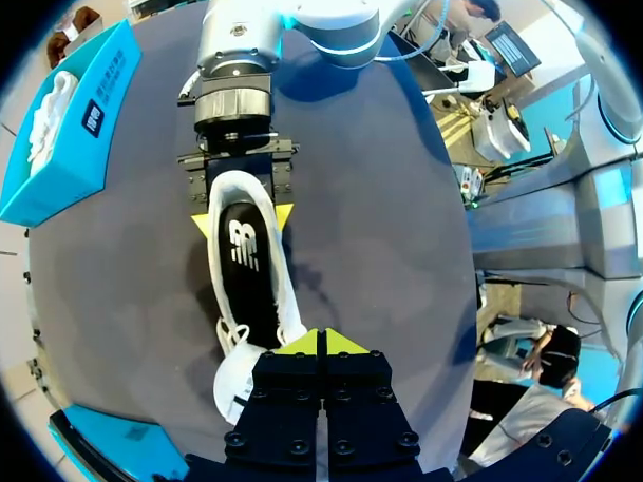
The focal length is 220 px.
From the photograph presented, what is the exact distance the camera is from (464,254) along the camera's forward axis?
0.365 m

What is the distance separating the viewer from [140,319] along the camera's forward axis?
0.751ft

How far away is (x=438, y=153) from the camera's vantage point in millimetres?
375

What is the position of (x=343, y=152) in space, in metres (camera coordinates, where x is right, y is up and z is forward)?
(0.034, 0.137, 0.325)

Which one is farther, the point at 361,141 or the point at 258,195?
the point at 361,141

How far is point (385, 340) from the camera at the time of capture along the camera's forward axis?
0.312 metres

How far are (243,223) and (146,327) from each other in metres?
0.219

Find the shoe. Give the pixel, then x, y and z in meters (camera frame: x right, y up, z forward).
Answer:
(246, 263), at (-0.085, -0.025, 0.242)

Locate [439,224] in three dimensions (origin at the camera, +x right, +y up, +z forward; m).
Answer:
(0.209, 0.031, 0.356)

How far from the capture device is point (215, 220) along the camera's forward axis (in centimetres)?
19.5

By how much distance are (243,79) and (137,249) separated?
262 mm

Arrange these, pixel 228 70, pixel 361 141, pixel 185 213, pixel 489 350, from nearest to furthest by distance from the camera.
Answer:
1. pixel 228 70
2. pixel 185 213
3. pixel 361 141
4. pixel 489 350

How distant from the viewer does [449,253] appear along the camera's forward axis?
1.167 feet

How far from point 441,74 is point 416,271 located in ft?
2.732

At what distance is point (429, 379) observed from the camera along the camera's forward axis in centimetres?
32.5

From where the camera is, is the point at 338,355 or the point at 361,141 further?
the point at 361,141

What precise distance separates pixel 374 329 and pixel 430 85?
969 mm

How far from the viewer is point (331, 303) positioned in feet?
0.976
